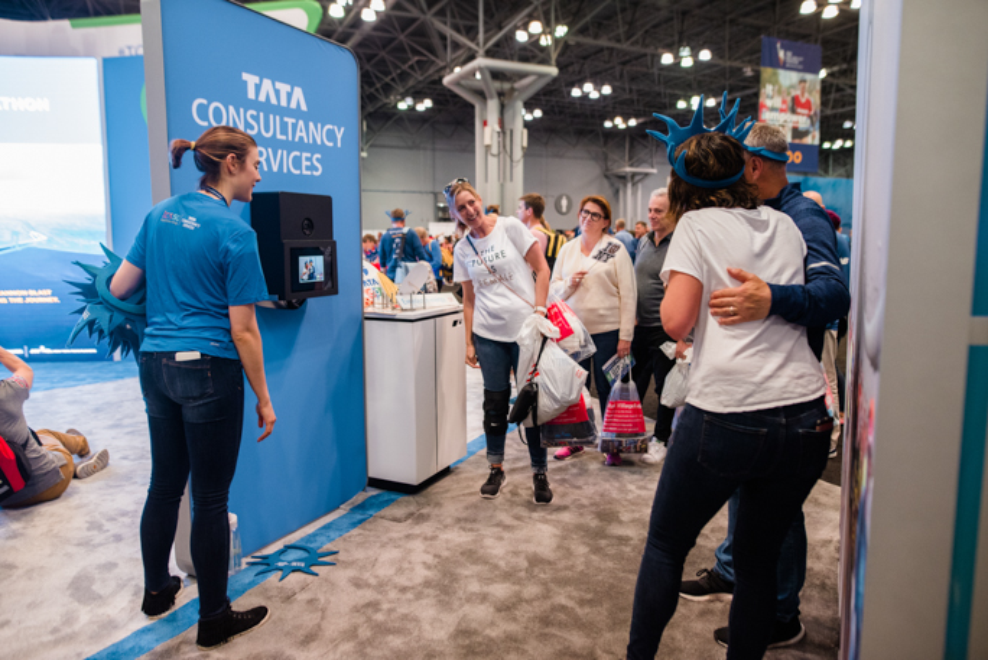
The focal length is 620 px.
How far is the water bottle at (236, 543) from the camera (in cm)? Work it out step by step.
Opposite edges: (234, 513), (235, 573)
Actual span ≈ 22.2 cm
Apparent span = √((235 - 234)² + (573 - 513)²) = 60 px
Distance = focal length × actual span / apparent span = 620 × 22.2 / 60 = 229.4 cm
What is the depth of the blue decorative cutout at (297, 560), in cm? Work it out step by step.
Opposite edges: (248, 565), (337, 550)
Actual span ≈ 35.0 cm
Apparent span = √((337 - 248)² + (565 - 550)²) = 90 px
Distance = focal length × actual span / apparent span = 620 × 35.0 / 90 = 241.1 cm
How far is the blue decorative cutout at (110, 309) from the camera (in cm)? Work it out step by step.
Opposite edges: (109, 249), (109, 355)
Actual span ≈ 33.6 cm
Apparent span = 355 - 249 = 106 px
Distance = focal length × actual span / apparent span = 620 × 33.6 / 106 = 196.5 cm
